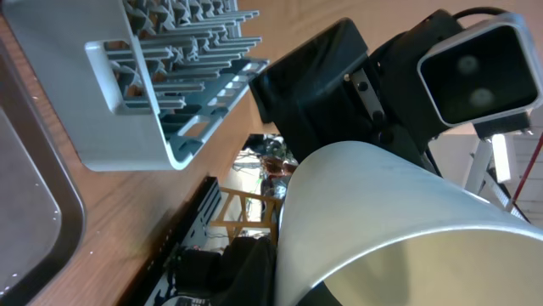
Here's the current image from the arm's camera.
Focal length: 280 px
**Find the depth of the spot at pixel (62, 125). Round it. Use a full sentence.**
The distance between the camera and the spot at pixel (62, 125) comes out to 10 inches.

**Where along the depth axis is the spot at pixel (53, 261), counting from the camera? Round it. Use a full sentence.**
The z-distance from the camera to the spot at pixel (53, 261) is 10 inches.

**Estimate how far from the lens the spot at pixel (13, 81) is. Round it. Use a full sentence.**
The photo places the spot at pixel (13, 81) at a depth of 9 inches.

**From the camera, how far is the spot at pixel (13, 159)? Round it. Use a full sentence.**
The camera is separated from the spot at pixel (13, 159) by 9 inches.

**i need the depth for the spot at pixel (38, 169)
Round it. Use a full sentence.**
Along the camera's viewing axis, the spot at pixel (38, 169) is 9 inches out.

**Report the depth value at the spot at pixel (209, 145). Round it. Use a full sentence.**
From the lens, the spot at pixel (209, 145) is about 23 inches away.

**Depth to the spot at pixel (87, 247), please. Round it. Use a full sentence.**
From the viewpoint of this photo, the spot at pixel (87, 247) is 11 inches away.

